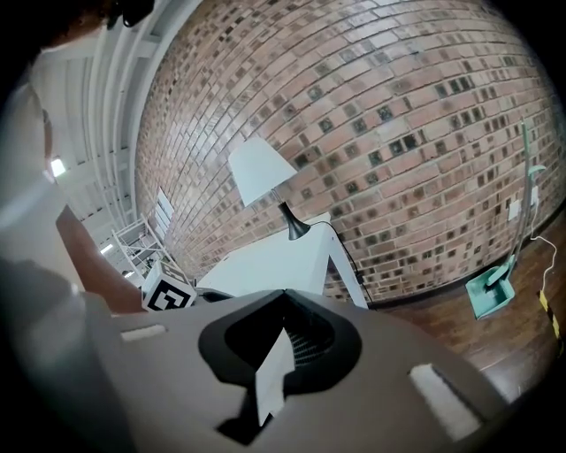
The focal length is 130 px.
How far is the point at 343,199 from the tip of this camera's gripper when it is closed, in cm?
47.7

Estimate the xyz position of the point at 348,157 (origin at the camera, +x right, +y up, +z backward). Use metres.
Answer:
(0.225, 0.234, -0.413)

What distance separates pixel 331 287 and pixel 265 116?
94.0cm

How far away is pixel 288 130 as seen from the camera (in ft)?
1.446

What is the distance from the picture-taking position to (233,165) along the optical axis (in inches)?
15.90

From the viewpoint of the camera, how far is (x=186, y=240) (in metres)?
1.261

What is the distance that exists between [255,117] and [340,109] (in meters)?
0.329

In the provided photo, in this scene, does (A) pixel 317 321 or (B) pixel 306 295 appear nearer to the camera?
(A) pixel 317 321

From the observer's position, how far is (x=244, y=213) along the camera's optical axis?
72.7 centimetres

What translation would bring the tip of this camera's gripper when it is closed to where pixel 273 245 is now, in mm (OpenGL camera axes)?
(-39, -35, -453)

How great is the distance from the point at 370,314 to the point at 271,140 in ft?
1.915

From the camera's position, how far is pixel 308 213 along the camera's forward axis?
0.580m

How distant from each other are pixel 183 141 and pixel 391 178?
1113 millimetres

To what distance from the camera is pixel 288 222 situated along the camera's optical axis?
1.641 feet

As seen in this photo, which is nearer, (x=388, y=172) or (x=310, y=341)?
(x=310, y=341)

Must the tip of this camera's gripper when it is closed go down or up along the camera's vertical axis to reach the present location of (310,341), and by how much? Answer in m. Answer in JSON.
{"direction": "down", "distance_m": 0.023}

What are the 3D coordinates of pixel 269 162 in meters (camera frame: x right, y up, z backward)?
(-0.045, 0.183, -0.369)

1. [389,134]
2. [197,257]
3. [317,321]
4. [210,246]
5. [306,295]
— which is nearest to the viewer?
[317,321]

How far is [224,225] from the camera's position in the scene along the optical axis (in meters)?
0.849

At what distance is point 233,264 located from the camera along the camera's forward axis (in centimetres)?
66.4

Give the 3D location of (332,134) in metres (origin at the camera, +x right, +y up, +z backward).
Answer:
(0.166, 0.312, -0.394)

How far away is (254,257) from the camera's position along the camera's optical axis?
1.891ft

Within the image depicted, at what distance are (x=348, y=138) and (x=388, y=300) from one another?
0.898m

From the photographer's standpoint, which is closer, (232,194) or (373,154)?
(373,154)

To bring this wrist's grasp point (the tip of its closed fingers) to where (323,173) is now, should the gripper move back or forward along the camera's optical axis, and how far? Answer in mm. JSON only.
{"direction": "forward", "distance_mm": 370}

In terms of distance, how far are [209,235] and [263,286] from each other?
871 millimetres

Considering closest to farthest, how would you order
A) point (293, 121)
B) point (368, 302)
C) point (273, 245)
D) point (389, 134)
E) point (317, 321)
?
point (317, 321), point (389, 134), point (293, 121), point (273, 245), point (368, 302)
